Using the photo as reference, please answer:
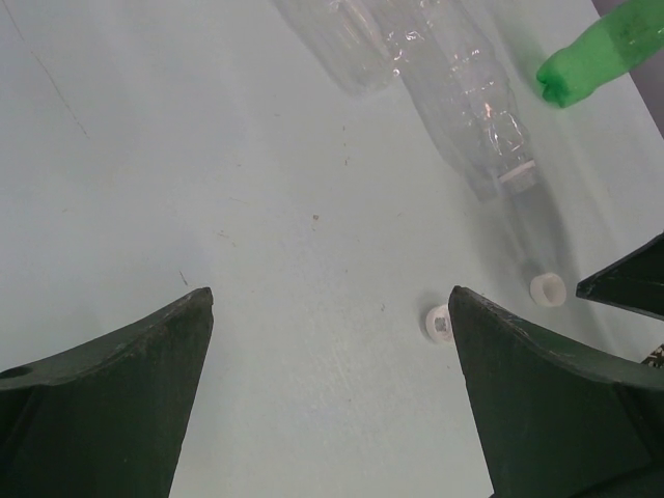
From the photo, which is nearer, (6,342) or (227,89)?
(6,342)

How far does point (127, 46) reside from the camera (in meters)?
0.281

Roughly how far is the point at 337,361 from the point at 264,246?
0.096 metres

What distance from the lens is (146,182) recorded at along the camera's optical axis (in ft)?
0.864

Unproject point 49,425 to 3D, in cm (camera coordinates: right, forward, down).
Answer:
(-4.7, 6.6, 2.8)

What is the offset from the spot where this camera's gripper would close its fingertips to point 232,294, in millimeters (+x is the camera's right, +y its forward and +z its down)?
(-66, 118, 10)

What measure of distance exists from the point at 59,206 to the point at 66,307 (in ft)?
0.200

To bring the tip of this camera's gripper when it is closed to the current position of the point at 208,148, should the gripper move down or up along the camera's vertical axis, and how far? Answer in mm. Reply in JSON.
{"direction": "up", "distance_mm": 90}

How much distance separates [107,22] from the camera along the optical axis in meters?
0.280

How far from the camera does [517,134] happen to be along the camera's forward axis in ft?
1.376

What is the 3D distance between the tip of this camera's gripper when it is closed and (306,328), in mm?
137

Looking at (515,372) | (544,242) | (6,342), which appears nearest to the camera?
(515,372)

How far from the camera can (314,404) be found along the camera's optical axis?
27.0 centimetres

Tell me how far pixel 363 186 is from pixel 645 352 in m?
0.350

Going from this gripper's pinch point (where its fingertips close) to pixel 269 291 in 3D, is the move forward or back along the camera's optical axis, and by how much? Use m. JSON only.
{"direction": "forward", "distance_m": 0.128}

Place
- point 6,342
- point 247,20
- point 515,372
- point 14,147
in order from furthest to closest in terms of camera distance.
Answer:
point 247,20 > point 14,147 > point 6,342 > point 515,372

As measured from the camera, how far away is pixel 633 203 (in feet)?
1.546

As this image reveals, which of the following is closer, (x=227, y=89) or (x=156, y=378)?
(x=156, y=378)

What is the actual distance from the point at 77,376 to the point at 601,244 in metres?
0.487

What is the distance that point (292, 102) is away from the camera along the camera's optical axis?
0.322 meters

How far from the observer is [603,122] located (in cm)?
48.8

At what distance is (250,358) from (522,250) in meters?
0.269

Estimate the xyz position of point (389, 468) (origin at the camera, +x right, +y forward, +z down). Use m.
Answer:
(0.037, 0.279, 0.150)

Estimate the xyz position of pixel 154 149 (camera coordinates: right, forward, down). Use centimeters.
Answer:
(-12.2, 27.0, -6.8)

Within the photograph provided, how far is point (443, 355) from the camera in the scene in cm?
31.8

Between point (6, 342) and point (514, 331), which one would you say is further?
point (6, 342)

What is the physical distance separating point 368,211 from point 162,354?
236 mm
